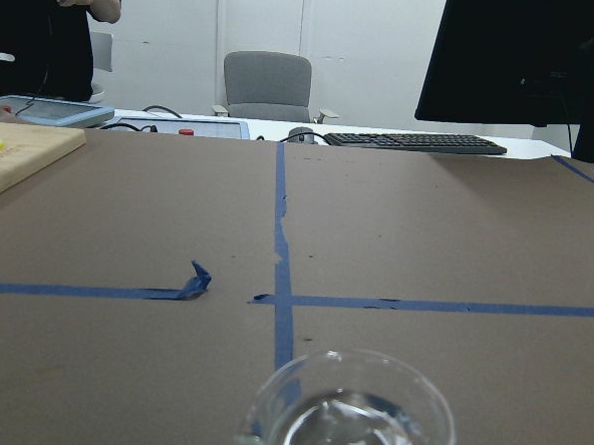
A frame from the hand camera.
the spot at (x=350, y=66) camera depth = 2432mm
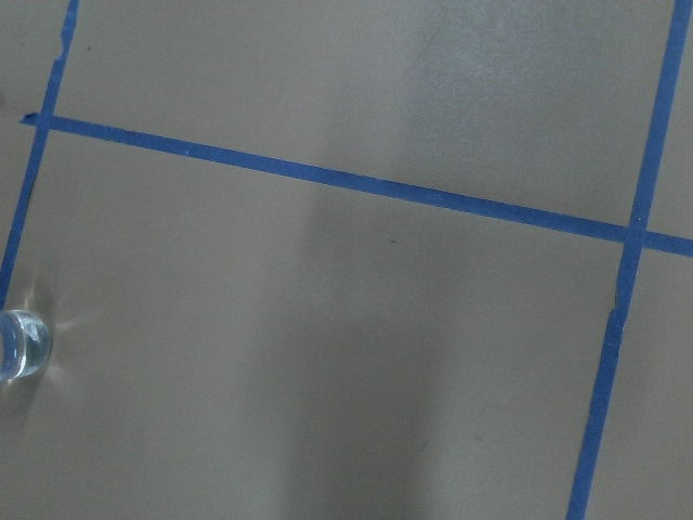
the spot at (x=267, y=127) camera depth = 334mm
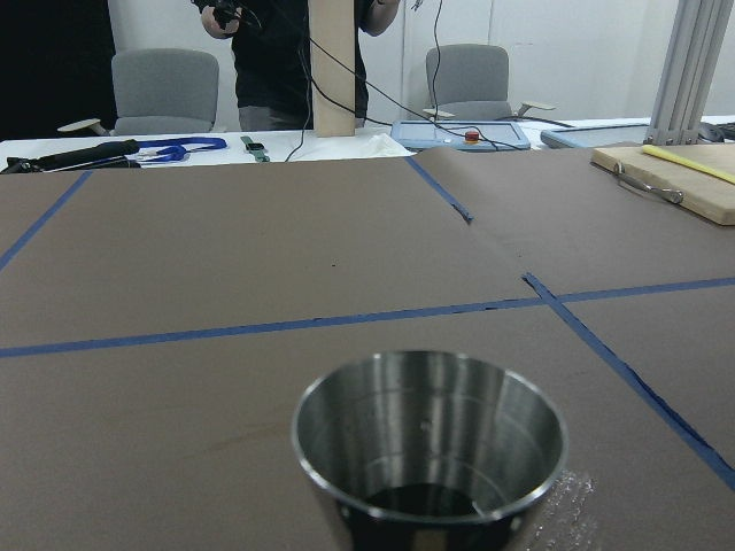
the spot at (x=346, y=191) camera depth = 599mm
